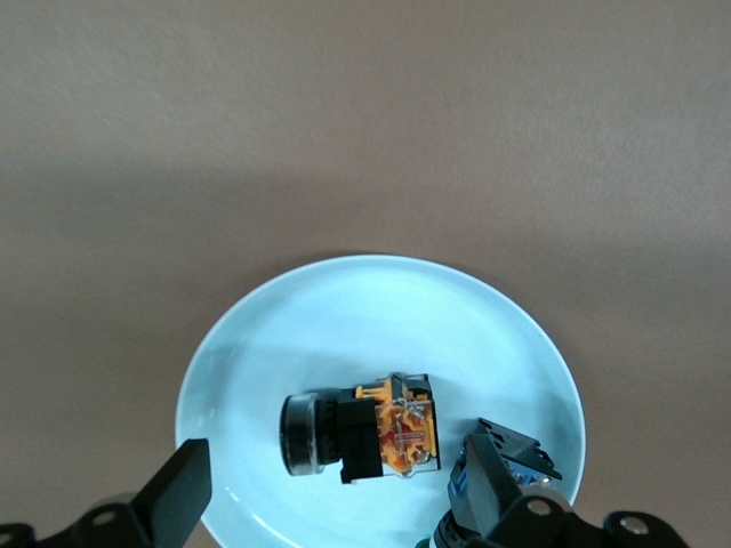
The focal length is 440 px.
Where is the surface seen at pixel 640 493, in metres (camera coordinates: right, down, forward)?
(0.134, 0.106, 0.217)

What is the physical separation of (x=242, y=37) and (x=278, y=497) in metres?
0.22

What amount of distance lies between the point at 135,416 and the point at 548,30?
258 millimetres

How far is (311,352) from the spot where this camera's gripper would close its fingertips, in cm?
5.4

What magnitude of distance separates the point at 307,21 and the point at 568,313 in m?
0.17

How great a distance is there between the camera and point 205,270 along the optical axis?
20.3cm

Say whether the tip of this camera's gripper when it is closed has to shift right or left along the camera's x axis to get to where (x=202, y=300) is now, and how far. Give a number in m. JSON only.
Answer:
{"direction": "left", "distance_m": 0.067}

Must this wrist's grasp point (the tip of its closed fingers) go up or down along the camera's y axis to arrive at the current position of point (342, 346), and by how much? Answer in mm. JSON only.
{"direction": "up", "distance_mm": 31}

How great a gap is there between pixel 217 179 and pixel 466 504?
0.584ft

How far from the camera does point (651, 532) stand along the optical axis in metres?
0.09

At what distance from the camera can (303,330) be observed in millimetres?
205

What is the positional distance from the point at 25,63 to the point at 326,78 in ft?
0.42

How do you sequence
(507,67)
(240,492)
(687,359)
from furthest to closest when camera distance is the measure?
(240,492), (687,359), (507,67)

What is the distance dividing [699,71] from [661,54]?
16 millimetres

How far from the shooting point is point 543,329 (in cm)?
20.1

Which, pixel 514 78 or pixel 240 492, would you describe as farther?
pixel 240 492

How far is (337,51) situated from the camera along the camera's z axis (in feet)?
0.58

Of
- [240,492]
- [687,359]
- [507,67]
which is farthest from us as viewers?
[240,492]

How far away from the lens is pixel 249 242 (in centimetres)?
19.9

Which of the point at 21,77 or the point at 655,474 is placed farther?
the point at 655,474

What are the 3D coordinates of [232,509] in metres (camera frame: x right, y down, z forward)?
(-0.068, 0.116, 0.220)

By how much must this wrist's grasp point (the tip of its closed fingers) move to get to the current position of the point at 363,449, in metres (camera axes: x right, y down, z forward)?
(0.008, 0.009, 0.019)

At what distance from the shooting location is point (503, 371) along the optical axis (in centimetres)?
20.3

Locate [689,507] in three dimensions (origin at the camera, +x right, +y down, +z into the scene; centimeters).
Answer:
(15.8, 11.3, 21.7)

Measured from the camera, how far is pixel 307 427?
7.27 inches

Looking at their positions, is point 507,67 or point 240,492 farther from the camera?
point 240,492

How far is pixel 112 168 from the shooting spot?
195mm
